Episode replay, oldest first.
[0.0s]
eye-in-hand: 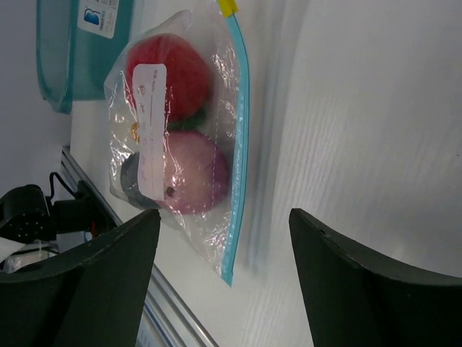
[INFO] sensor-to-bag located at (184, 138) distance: 22 cm
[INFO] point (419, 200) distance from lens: 15 cm
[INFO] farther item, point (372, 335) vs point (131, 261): Point (131, 261)
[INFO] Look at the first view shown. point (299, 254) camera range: 13 cm
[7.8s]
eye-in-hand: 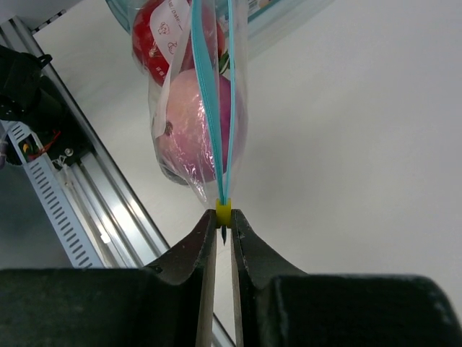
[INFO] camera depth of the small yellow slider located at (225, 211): 14 cm
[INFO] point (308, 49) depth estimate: 47 cm
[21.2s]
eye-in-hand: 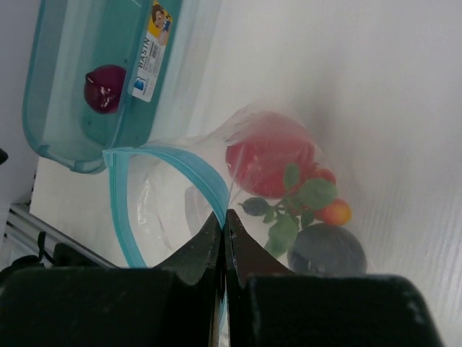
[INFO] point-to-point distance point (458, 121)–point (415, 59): 7 cm
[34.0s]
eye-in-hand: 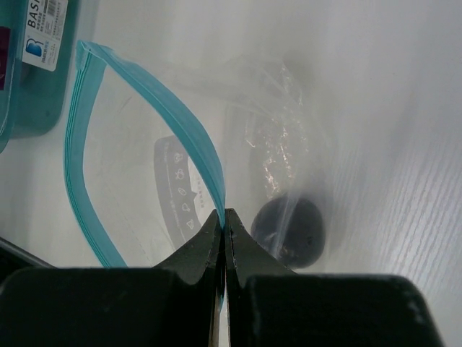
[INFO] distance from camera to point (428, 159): 23 cm
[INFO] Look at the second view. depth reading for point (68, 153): 46 cm
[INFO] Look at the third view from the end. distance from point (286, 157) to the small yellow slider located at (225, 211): 29 cm
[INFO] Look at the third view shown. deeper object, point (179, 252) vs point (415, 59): Point (415, 59)
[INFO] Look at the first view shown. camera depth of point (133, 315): 11 cm
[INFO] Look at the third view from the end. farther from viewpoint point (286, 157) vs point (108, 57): Point (108, 57)
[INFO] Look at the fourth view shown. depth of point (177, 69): 31 cm
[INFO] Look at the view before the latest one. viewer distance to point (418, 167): 27 cm
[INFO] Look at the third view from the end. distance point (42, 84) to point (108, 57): 13 cm
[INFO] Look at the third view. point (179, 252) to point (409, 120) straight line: 28 cm
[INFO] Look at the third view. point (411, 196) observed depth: 27 cm
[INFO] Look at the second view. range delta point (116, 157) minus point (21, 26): -14 cm
